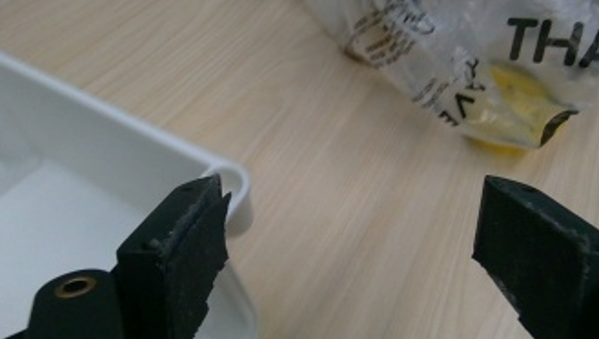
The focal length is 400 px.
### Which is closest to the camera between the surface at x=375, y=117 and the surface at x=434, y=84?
The surface at x=434, y=84

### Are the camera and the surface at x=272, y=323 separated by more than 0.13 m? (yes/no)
Yes

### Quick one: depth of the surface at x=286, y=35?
0.335 m

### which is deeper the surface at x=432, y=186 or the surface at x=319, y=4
The surface at x=319, y=4

